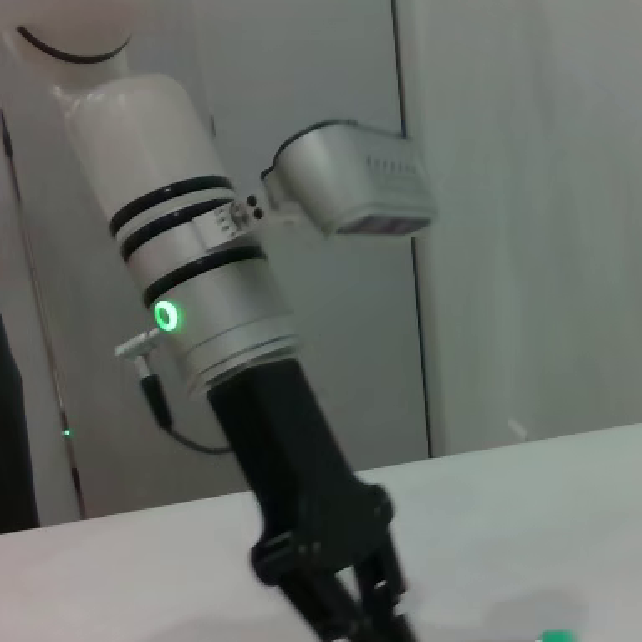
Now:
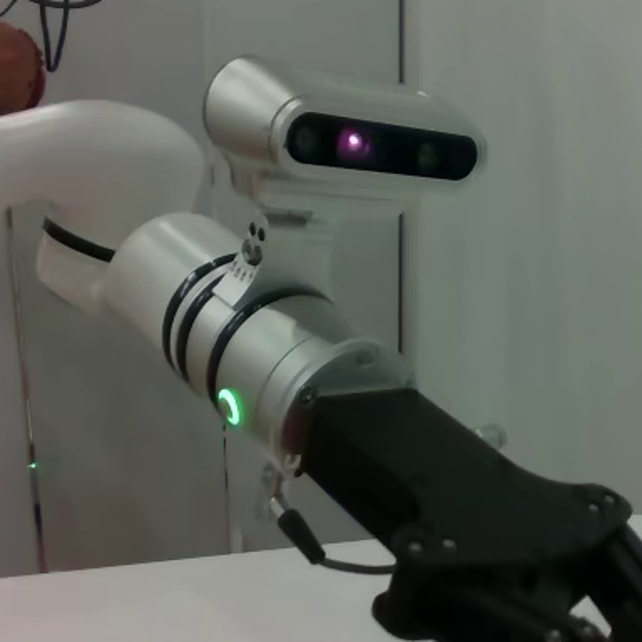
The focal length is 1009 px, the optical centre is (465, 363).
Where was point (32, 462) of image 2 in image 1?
[65, 429]
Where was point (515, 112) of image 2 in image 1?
[511, 30]
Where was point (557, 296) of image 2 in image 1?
[570, 214]
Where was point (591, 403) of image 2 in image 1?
[612, 317]
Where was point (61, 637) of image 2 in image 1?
[118, 574]
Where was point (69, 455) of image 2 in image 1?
[102, 419]
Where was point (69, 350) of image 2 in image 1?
[90, 315]
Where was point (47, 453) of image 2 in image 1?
[80, 419]
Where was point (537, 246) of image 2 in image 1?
[545, 165]
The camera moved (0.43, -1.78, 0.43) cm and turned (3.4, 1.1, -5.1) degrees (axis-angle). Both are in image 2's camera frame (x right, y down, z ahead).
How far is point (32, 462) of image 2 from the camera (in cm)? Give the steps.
In image 1: (65, 429)
Lens distortion: small
Corrected for the turn = (65, 429) rotated by (-3.4, -1.1, 5.1) degrees = (33, 453)
Disparity in y = 453 - 462 = -9 px, too small to triangulate
Depth by eye: about 220.5 cm
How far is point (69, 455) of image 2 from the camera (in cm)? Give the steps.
In image 1: (102, 419)
Lens distortion: small
Corrected for the turn = (102, 419) rotated by (-3.4, -1.1, 5.1) degrees = (72, 446)
Disparity in y = 446 - 455 = -9 px, too small to triangulate
Depth by eye: about 220.8 cm
